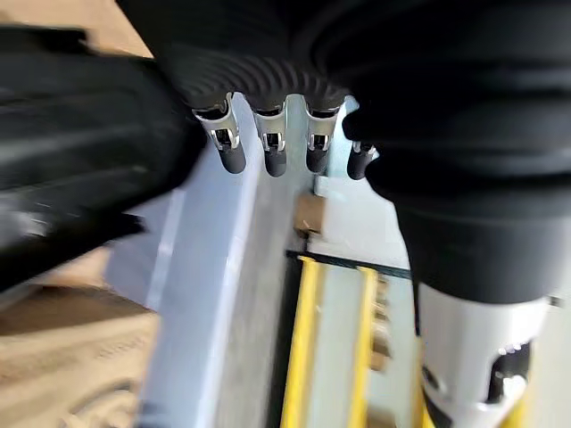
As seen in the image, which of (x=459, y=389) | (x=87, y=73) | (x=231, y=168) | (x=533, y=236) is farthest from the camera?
(x=87, y=73)

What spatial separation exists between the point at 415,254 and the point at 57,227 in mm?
272

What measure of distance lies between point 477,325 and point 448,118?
0.146 feet

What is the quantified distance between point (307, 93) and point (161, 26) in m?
0.042

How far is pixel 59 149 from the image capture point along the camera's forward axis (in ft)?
0.721

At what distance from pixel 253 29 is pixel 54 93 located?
0.787 ft

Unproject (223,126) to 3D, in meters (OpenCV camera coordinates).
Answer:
(-0.031, -0.048, 0.129)

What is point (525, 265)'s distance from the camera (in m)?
0.053

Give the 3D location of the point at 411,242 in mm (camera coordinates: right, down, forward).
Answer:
(28, 3, 66)

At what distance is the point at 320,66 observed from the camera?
6.1cm

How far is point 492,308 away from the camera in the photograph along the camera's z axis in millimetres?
58

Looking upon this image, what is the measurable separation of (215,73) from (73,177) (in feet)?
0.717

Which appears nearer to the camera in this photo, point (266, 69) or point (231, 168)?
point (266, 69)

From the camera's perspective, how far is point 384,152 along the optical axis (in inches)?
2.42

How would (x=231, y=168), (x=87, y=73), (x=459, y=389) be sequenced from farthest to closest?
(x=87, y=73), (x=231, y=168), (x=459, y=389)

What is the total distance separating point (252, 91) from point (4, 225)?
23.1 centimetres

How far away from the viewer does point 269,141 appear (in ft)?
0.511

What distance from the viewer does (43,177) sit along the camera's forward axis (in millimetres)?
215

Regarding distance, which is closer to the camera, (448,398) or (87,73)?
(448,398)

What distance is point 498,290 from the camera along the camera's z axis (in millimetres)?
56

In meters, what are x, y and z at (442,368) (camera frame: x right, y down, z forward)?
(0.038, 0.035, 0.071)

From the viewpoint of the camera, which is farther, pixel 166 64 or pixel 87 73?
pixel 87 73

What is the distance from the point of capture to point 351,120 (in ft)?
0.208
